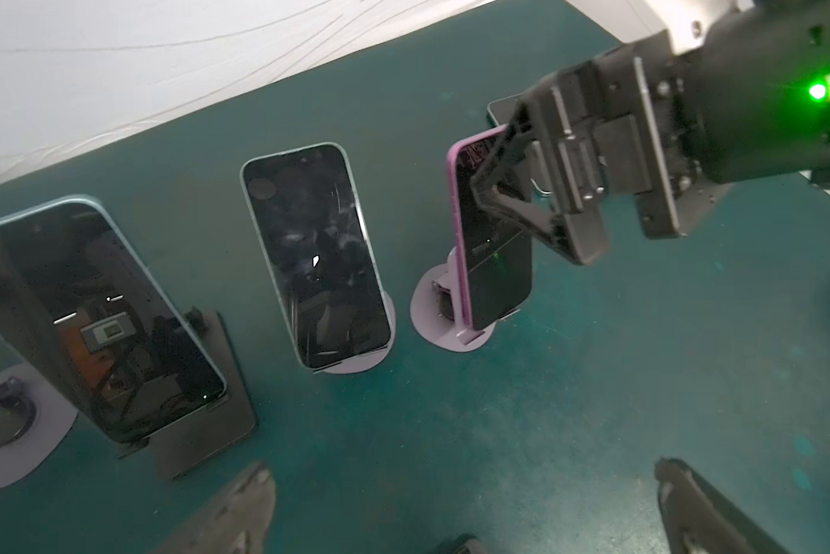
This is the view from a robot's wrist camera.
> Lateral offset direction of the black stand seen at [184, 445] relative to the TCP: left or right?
With the gripper as reference, the black stand seen at [184, 445] sits to the left.
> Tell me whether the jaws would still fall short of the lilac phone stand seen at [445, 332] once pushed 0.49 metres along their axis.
no
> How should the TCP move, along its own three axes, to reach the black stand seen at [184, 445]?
The TCP reaches the black stand seen at [184, 445] after a tool-frame translation of 0.209 metres left, 0.163 metres down and 0.150 metres forward.
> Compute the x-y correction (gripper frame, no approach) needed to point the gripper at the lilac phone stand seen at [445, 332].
In the gripper frame, pointing the fingers straight at the lilac phone stand seen at [445, 332] calls for a shift of 0.013 metres left and 0.132 metres down.
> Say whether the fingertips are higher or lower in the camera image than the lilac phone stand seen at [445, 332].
The fingertips are lower in the camera image.
